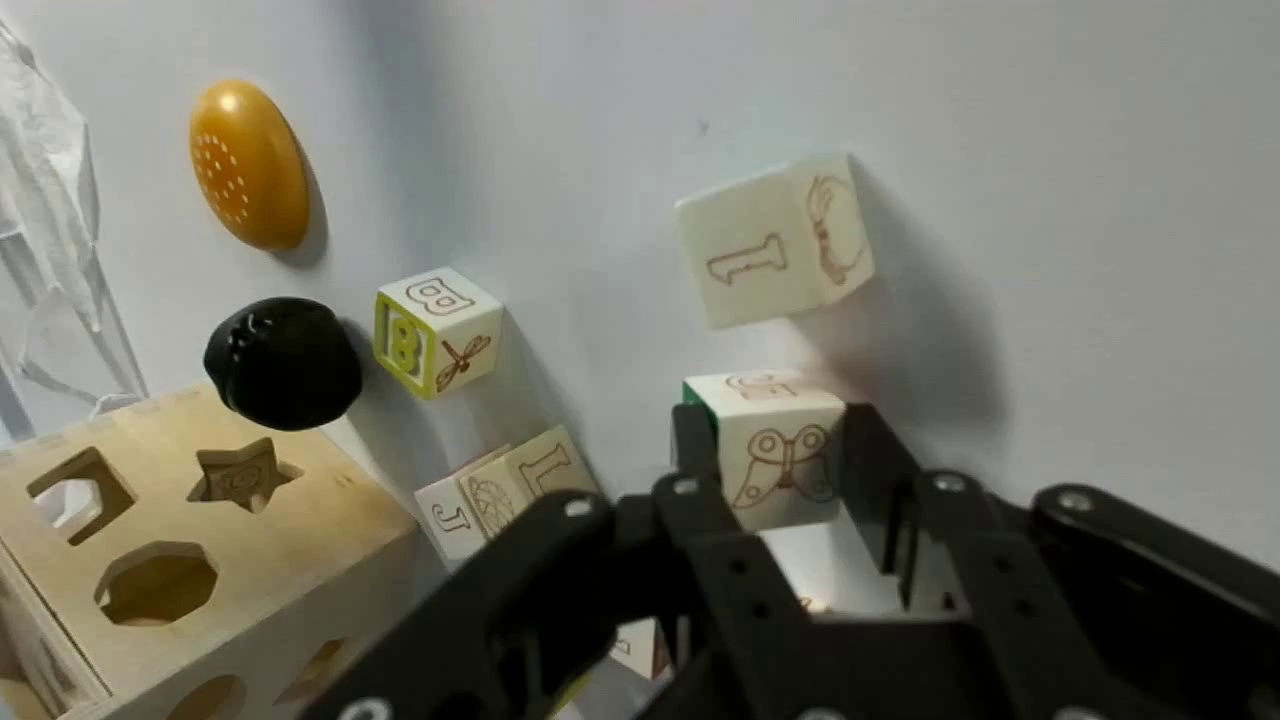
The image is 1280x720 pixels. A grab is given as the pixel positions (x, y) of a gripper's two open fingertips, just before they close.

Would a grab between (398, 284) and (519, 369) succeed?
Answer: Yes

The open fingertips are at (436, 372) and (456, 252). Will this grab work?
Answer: Yes

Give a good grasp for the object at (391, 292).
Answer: [[386, 266], [536, 367]]

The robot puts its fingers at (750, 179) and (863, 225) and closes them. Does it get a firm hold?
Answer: No

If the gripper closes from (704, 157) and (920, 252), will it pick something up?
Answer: Yes

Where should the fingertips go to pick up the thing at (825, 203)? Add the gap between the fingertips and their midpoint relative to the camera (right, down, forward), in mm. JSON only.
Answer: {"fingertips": [[778, 110], [819, 339]], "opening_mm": 55, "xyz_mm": [37, -32, 174]}

